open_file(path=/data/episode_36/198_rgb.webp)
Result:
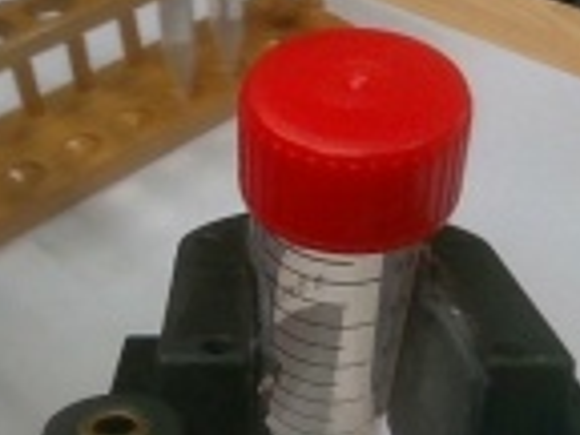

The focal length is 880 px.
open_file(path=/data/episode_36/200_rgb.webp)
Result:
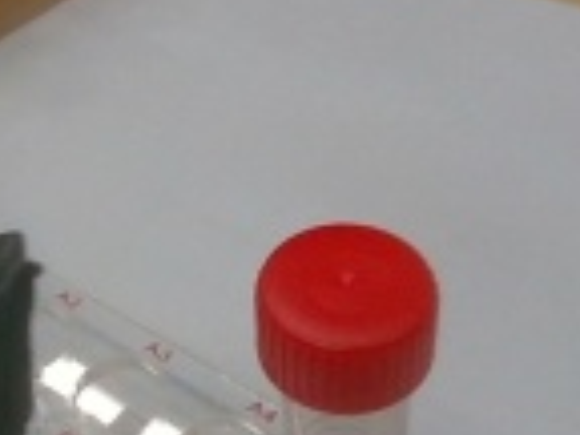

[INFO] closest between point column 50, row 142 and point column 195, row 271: point column 195, row 271
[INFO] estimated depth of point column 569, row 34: 36.0 centimeters
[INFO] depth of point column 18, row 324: 8.8 centimeters
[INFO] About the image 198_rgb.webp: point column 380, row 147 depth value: 6.1 centimeters
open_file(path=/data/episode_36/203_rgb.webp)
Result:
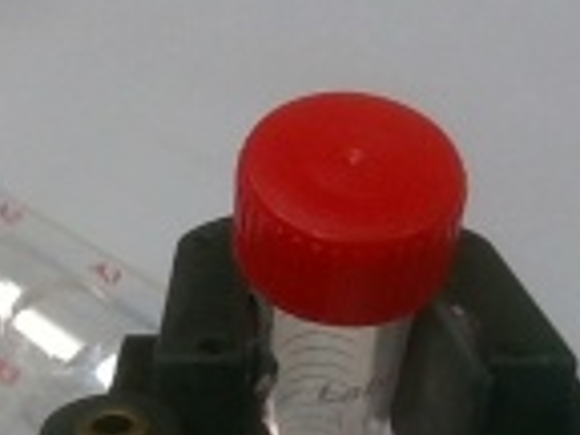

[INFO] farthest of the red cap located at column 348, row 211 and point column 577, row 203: point column 577, row 203
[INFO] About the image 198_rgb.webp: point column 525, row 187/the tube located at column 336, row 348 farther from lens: point column 525, row 187
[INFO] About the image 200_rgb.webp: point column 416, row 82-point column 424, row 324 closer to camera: point column 424, row 324
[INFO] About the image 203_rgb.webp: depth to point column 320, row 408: 7.7 centimeters
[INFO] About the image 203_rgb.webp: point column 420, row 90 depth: 28.9 centimeters
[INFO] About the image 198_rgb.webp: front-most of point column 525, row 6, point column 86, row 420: point column 86, row 420
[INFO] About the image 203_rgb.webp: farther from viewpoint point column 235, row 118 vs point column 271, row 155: point column 235, row 118
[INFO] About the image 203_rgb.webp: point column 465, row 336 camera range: 7.6 centimeters
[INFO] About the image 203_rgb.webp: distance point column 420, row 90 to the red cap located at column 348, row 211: 23.4 centimeters
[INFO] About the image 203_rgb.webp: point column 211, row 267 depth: 8.3 centimeters
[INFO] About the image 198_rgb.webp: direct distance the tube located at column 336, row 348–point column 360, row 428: 1.4 centimeters
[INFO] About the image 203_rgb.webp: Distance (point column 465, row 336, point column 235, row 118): 20.9 centimeters
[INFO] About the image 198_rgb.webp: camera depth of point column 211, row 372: 7.0 centimeters
